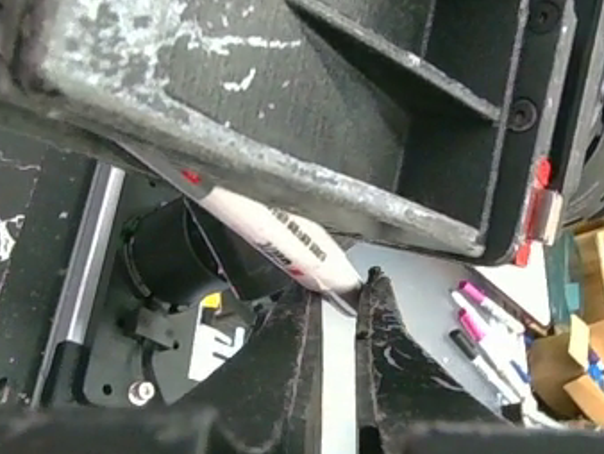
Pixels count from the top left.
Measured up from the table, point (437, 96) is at 0.308 metres.
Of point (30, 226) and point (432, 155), point (30, 226) is lower.
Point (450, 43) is 0.310 metres above the table.
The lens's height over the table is 0.347 metres.
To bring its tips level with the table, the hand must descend 0.264 metres.
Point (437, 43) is 0.307 metres above the table.
